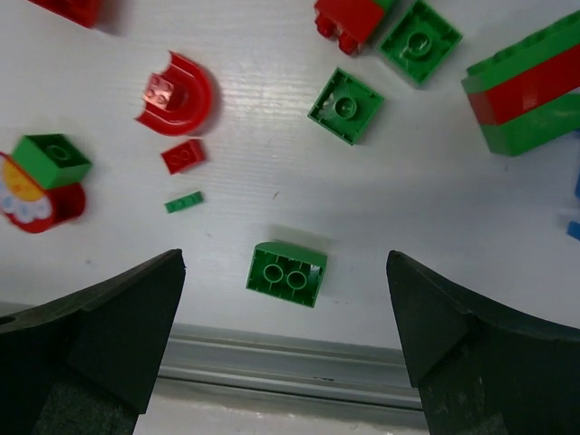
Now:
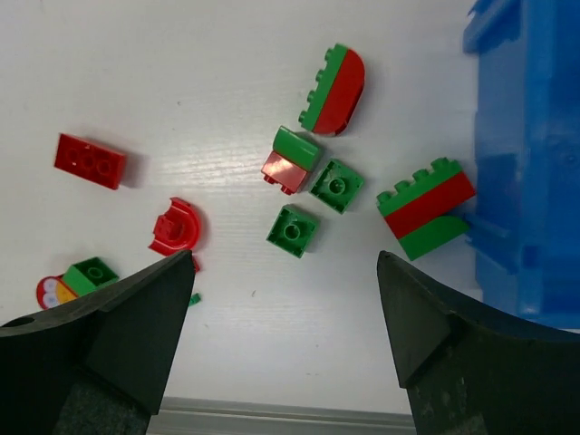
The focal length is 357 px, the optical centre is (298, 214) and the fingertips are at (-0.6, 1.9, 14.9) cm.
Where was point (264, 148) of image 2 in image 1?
out of view
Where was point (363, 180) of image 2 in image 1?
[456, 40]
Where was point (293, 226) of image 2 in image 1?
[348, 99]
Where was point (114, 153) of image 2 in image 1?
out of view
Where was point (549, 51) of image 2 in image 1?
out of view
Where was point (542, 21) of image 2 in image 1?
out of view
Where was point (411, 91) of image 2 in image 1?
out of view
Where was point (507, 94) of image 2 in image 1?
out of view
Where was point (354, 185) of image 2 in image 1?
[444, 45]
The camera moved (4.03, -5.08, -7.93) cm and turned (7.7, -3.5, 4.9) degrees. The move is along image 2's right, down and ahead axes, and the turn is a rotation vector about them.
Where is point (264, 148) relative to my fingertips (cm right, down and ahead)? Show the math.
Match in image 1: out of view, so can't triangulate
Depth ≈ 30.0 cm
Right of the camera = (x − centre x) × depth / focal length = (264 − 298) × 30.0 / 357 = -2.9 cm
Down from the camera = (y − centre y) × depth / focal length = (148 − 214) × 30.0 / 357 = -5.5 cm
From the fingertips = (right, down, depth) − fingertips = (-2.9, -5.5, 30.0) − (-0.6, 1.9, 14.9) = (-2.3, -7.4, 15.1) cm
Would the fingertips close on that exact spot? no
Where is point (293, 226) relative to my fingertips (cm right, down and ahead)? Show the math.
Match in image 1: (348, 99)
Lens distortion: small
Corrected for the turn = (348, 99) rotated by (-7.7, 3.5, -4.9) degrees = (361, 145)
Disparity in y = 145 − 226 = -81 px
Pixels from centre = 145 − 214 = -69 px
Depth = (focal length × move down − pixels from centre × move ahead) / disparity = (357 × (-5.08) − (-69) × (-7.93)) / (-81) = (-1813.56 − 547.17) / (-81) = -2360.73 / (-81) = 29.1 cm
Right of the camera = (x − centre x) × depth / focal length = (293 − 298) × 29.1 / 357 = -0.4 cm
Down from the camera = (y − centre y) × depth / focal length = (226 − 214) × 29.1 / 357 = 1.0 cm
From the fingertips = (right, down, depth) − fingertips = (-0.4, 1.0, 29.1) − (-0.6, 1.9, 14.9) = (0.2, -0.9, 14.2) cm
Would the fingertips close on that exact spot? no
